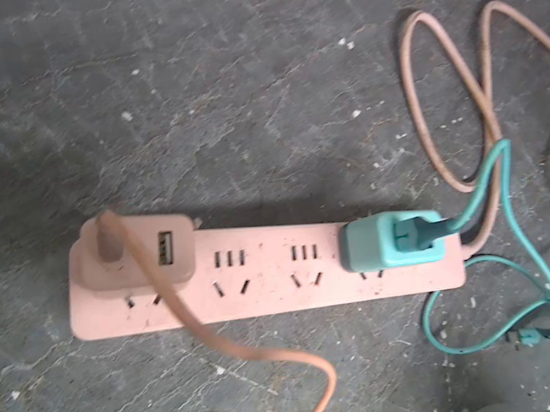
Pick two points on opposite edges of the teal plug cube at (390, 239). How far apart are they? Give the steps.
Actual span ≈ 2.6 cm
Opposite edges: (386, 212), (395, 267)
Span in pixels = √((395 − 386)² + (267 − 212)²) = 56 px
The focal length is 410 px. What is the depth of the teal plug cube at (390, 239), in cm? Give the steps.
Distance = focal length × actual span ÷ span in pixels = 410 × 2.6 ÷ 56 = 19.0 cm
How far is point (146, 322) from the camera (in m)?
0.192
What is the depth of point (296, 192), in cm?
26.8
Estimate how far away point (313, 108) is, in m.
0.286
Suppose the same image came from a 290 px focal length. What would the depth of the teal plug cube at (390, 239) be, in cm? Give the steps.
Distance = focal length × actual span ÷ span in pixels = 290 × 2.6 ÷ 56 = 13.5 cm
